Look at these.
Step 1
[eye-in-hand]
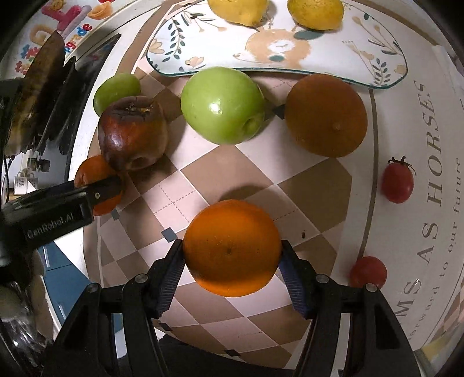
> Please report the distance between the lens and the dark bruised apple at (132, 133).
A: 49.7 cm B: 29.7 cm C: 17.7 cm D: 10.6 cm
D: 10.6 cm
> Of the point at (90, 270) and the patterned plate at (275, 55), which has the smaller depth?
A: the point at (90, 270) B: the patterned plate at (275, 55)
B: the patterned plate at (275, 55)
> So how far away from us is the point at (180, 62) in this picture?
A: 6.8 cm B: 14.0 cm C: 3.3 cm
B: 14.0 cm
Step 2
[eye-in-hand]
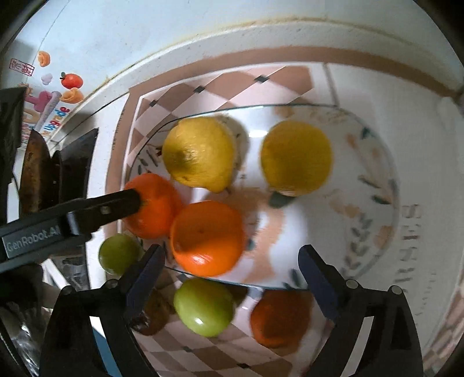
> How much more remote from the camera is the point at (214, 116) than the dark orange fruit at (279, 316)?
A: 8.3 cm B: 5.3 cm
B: 5.3 cm
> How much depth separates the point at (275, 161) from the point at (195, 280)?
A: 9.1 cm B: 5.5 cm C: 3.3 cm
C: 3.3 cm
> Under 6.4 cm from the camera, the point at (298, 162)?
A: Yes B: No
B: No
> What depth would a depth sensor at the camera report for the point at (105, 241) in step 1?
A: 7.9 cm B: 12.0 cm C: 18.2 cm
C: 18.2 cm
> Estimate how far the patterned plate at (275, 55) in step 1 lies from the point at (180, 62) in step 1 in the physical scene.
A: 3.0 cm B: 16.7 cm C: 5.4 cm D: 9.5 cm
D: 9.5 cm
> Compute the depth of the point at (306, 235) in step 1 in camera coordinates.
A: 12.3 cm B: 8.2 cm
A: 12.3 cm
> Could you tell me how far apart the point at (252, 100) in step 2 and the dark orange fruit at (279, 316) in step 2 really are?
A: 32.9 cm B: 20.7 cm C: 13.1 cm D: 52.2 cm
B: 20.7 cm
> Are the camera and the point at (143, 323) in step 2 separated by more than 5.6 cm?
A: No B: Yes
B: Yes
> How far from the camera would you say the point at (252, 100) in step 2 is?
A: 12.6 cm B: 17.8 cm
B: 17.8 cm
